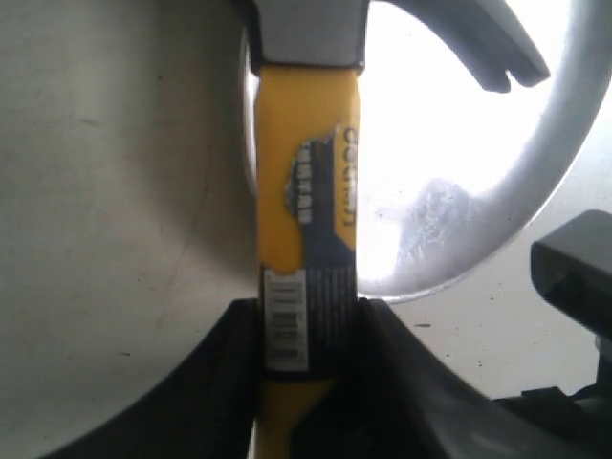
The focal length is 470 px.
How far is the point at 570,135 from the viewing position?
0.791 feet

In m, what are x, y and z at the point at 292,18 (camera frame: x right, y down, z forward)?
(-0.002, -0.034, 0.085)

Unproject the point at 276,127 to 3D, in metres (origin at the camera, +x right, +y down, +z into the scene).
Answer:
(-0.005, -0.015, 0.090)

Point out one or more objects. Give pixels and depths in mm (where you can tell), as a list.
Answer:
- hammer (306,191): 92 mm
- plate (535,215)

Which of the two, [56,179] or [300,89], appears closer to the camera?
[300,89]

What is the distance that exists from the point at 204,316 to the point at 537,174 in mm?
180

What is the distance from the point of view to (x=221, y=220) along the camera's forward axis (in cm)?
16.4

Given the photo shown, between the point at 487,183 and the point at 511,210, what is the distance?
2.3 centimetres

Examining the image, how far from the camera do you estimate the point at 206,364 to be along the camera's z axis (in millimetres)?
85

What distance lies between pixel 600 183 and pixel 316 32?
0.937ft

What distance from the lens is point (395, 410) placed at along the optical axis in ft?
0.261

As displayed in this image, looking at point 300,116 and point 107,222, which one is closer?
point 300,116

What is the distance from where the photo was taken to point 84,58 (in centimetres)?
12.2

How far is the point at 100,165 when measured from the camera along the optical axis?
13.5cm

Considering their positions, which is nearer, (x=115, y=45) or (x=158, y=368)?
(x=115, y=45)

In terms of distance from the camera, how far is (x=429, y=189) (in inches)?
8.38

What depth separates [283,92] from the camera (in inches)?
3.50
